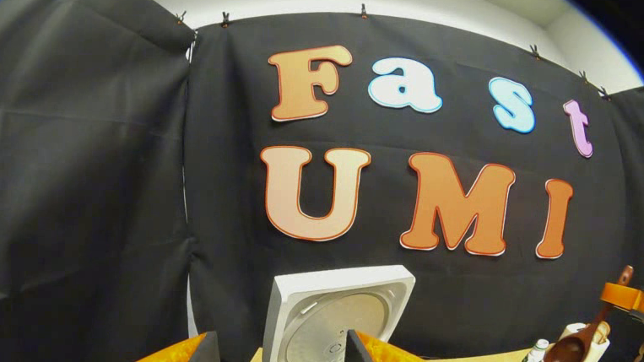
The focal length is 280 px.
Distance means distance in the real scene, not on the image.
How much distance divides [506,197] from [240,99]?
96.7 cm

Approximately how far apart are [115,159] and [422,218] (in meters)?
0.876

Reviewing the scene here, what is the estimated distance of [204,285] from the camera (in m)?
0.828

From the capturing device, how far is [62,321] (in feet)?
0.971

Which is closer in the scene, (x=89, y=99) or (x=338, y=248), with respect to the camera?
(x=89, y=99)

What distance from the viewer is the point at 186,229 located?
0.838 m

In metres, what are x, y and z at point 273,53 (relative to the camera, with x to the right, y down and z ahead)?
(-0.152, -0.542, 0.884)

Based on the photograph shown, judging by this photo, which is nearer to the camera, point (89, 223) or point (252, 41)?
point (89, 223)

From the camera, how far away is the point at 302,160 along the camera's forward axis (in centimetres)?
82.7

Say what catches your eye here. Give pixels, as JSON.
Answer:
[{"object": "dark brown wooden spoon", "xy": [576, 346]}]

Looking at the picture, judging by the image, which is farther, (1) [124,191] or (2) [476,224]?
(2) [476,224]

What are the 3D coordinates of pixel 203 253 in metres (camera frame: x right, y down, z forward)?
(-0.409, 0.279, 0.838)

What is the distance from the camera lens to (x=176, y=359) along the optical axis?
0.086m

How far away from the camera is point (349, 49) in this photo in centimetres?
84.7

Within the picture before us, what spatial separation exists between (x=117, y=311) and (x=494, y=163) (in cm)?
121.3

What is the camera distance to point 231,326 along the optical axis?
2.709 ft

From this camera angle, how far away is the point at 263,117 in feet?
2.838

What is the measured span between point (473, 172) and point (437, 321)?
1.789ft
